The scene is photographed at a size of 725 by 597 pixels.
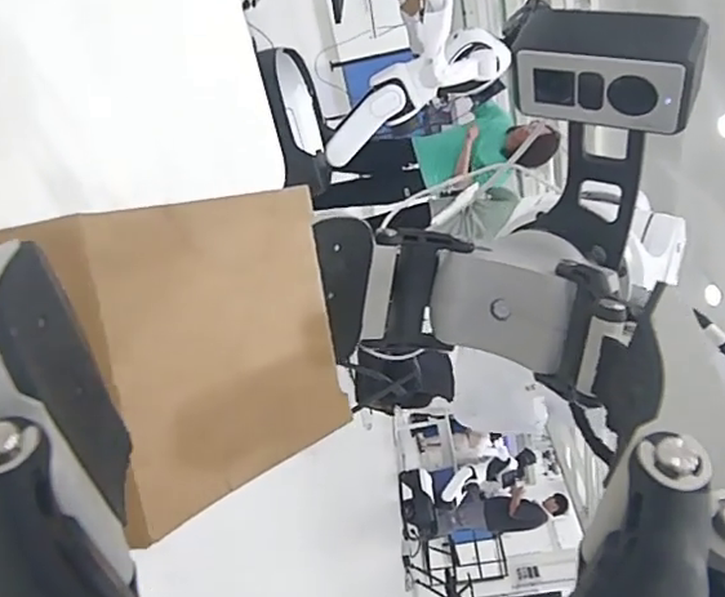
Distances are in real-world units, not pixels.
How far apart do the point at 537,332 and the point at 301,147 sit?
2563mm

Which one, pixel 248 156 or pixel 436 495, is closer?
pixel 248 156

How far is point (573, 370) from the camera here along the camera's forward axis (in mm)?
225

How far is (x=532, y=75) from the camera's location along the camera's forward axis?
0.781 ft

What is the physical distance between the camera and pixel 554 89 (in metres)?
0.238

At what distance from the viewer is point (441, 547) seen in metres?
5.449

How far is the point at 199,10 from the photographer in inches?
20.27

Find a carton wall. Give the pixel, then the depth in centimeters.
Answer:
(198, 344), 16.9 centimeters

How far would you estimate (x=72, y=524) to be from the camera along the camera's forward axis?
0.074 metres

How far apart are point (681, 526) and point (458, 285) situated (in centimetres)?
18.0

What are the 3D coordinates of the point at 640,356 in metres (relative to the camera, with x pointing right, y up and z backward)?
(0.048, -0.010, -0.107)

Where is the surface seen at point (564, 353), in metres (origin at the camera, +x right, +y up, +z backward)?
(0.075, -0.021, -0.233)

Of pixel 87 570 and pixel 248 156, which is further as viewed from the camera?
pixel 248 156

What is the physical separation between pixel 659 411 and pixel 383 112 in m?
2.881

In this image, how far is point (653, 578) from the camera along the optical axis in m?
0.070

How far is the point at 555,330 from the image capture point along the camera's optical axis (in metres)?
0.235
